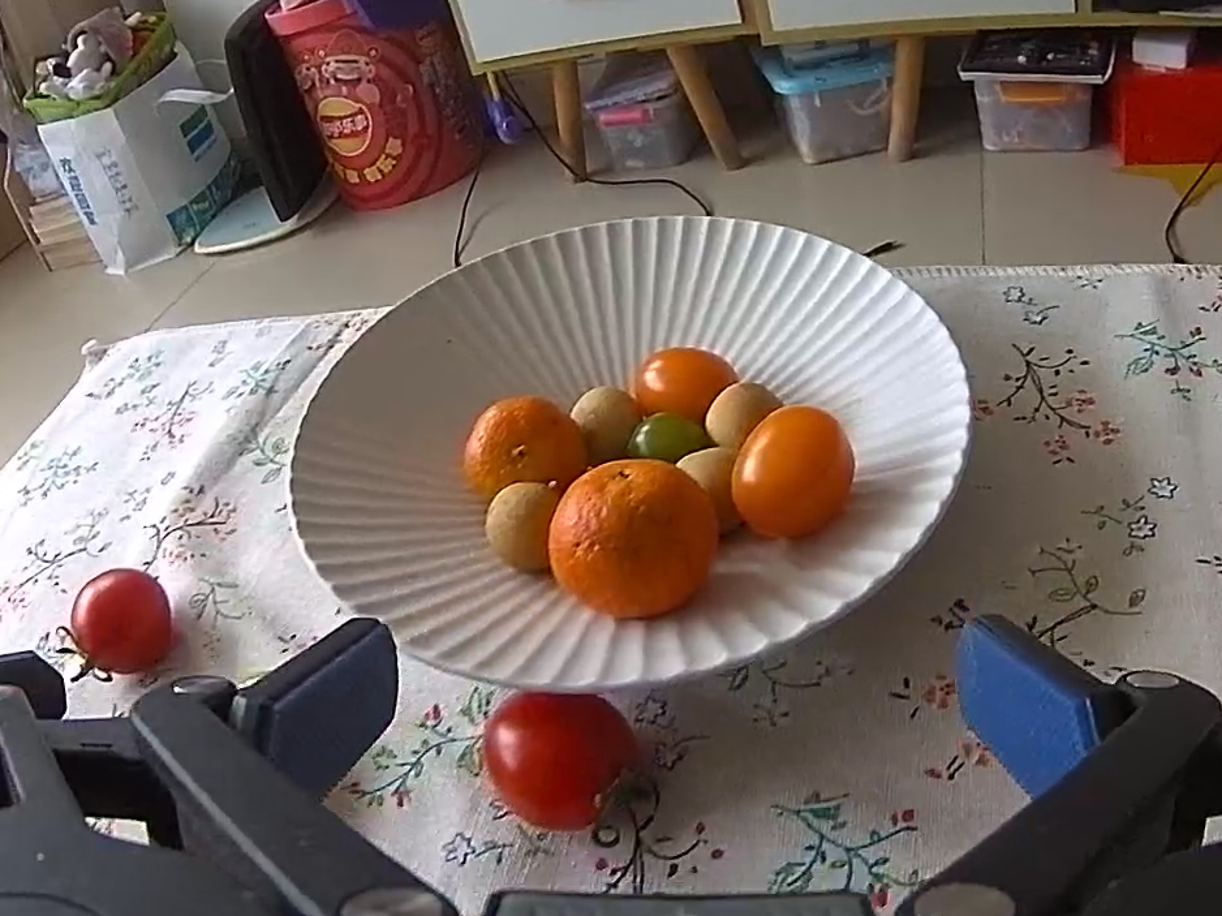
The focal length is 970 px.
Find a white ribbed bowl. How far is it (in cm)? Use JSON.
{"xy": [556, 314], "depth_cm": 35.6}
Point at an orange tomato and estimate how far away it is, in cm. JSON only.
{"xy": [796, 461], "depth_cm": 25.1}
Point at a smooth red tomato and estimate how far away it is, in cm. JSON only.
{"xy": [556, 756], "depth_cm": 21.3}
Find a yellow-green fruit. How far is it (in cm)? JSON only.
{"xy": [731, 396], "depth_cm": 29.1}
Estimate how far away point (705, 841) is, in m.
0.218
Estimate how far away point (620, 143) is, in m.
1.263
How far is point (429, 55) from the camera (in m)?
1.324
